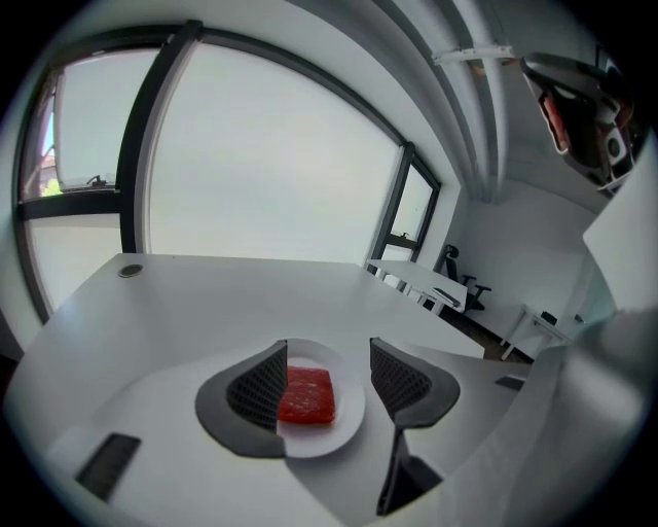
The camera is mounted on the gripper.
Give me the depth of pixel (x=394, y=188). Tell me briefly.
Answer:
About 1192 mm.
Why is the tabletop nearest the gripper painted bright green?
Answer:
It isn't green; it's white.
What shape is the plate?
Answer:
Round
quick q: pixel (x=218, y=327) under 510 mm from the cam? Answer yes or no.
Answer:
Yes.
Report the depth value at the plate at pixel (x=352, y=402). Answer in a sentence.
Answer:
It's about 141 mm away.
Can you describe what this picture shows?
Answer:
A gripper's two dark, textured fingers are open over a white table with a piece of red food on a plate, in a bright room with large windows, desks and an office chair.
